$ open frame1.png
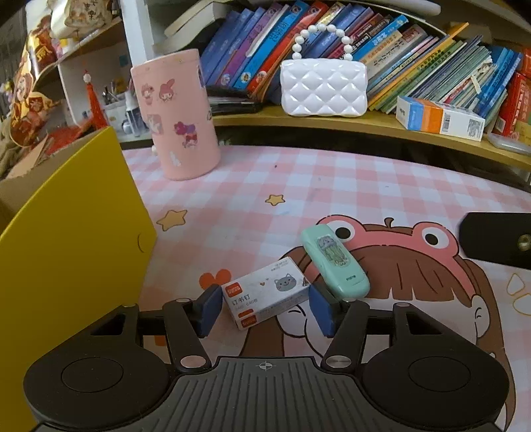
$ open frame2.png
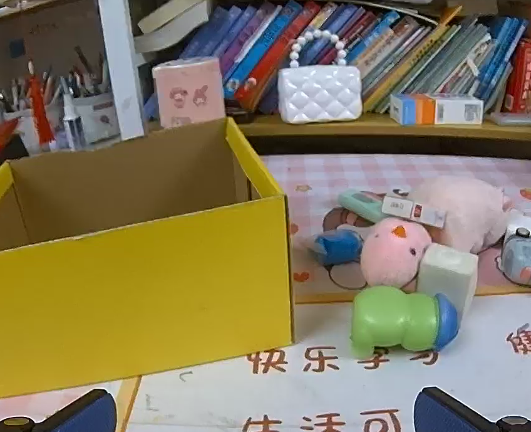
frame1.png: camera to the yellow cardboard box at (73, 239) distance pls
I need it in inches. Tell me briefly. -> That's 4.3 in.
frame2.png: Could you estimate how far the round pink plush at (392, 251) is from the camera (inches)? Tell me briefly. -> It's roughly 12.9 in from the lens.
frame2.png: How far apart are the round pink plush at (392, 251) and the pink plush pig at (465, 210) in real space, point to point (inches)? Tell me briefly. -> Just about 4.2 in.
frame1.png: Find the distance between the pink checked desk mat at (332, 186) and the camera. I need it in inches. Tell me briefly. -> Roughly 10.4 in from the viewpoint.
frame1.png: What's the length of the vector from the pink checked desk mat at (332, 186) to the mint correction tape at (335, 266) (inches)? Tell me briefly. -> Just about 5.0 in.
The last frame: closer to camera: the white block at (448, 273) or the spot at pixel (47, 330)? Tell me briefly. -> The spot at pixel (47, 330), I think.
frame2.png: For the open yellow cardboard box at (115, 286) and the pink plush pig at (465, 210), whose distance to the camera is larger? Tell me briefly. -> The pink plush pig is farther.
